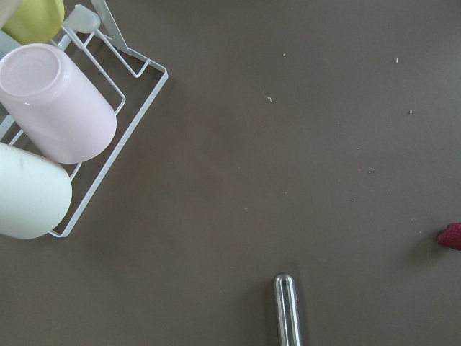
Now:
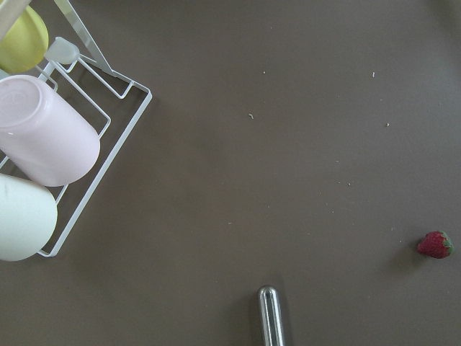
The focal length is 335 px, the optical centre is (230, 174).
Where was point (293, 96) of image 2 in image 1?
[314, 79]
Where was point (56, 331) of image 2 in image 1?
[67, 313]
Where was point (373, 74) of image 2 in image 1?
[396, 59]
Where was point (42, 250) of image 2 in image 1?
[53, 230]
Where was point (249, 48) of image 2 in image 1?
[269, 29]
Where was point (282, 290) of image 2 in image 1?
[298, 277]
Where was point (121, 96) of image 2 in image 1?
[136, 74]
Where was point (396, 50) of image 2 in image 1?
[421, 35]
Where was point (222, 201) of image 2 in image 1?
[238, 186]
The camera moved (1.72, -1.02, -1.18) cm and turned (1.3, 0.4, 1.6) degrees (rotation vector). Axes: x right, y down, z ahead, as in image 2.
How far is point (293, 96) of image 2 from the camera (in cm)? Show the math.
Match in image 1: (314, 79)
Lens distortion: small
Without the rotation = (314, 79) rotated by (-1.3, -0.4, -1.6) degrees = (308, 85)
Disparity in x = 308 - 293 = 15 px
Pixels from centre = 308 - 230 = 78 px
Depth = (focal length * move right - pixels from centre * move ahead) / disparity = (335 * 1.72 - 78 * (-1.18)) / 15 = (576.2 - (-92.04)) / 15 = 668.24 / 15 = 44.5 cm
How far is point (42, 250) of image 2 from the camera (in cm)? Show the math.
Match in image 1: (53, 230)
Lens distortion: small
Without the rotation = (53, 230) rotated by (-1.3, -0.4, -1.6) degrees = (51, 243)
Disparity in x = 51 - 42 = 9 px, too small to triangulate
Depth by eye ~ 38.4 cm
